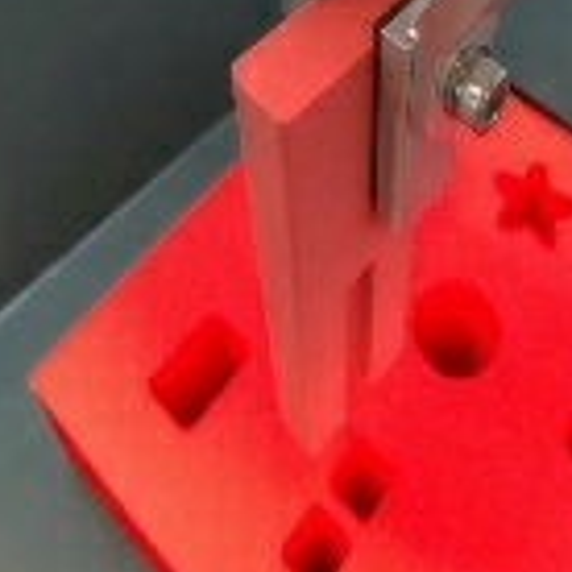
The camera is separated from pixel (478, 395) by 24.0cm.
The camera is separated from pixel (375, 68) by 12.3cm.
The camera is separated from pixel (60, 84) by 32.1cm.
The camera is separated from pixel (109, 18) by 32.7cm.
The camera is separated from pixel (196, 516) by 22.6cm.
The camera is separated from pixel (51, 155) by 32.8cm.
